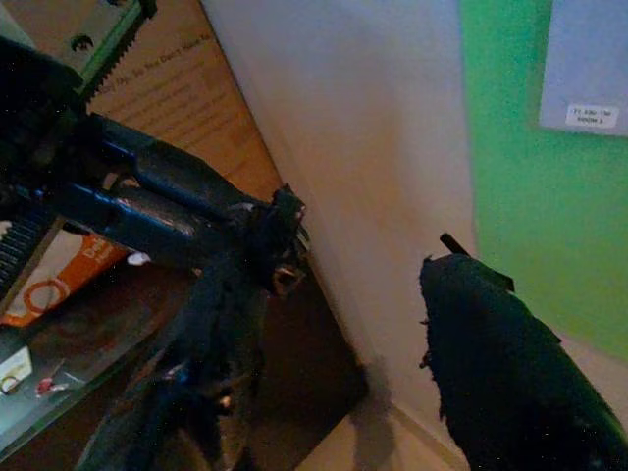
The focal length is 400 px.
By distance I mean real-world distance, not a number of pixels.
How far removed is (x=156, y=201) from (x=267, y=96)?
38.9 cm

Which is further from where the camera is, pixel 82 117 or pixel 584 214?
pixel 584 214

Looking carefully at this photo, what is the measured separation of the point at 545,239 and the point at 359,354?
1.950 feet

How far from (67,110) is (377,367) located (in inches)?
31.63

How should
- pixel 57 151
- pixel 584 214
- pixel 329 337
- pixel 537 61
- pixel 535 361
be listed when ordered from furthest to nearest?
pixel 329 337
pixel 584 214
pixel 537 61
pixel 57 151
pixel 535 361

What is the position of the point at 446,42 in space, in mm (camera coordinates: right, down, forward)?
(86, -119, 251)

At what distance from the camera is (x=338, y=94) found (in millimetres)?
374

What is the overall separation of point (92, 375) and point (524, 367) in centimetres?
59.1

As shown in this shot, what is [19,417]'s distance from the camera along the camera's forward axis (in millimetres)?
513

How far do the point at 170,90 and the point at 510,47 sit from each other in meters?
0.371

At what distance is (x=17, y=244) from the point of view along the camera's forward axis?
130 millimetres

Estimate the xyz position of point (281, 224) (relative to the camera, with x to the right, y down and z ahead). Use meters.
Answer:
(-0.010, -0.002, 0.120)

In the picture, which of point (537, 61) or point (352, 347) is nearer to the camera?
point (537, 61)

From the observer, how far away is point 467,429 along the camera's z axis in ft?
0.232

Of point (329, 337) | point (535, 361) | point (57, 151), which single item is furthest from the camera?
point (329, 337)

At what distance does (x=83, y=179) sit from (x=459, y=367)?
11.6 cm

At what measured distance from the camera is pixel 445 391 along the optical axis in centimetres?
7.8

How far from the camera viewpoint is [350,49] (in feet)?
1.064

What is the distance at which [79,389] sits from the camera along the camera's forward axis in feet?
1.695

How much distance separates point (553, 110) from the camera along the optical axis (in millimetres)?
217

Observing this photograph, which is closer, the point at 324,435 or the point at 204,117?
the point at 204,117

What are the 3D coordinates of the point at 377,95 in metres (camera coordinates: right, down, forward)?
(0.054, -0.112, 0.333)

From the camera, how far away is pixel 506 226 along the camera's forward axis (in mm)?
305
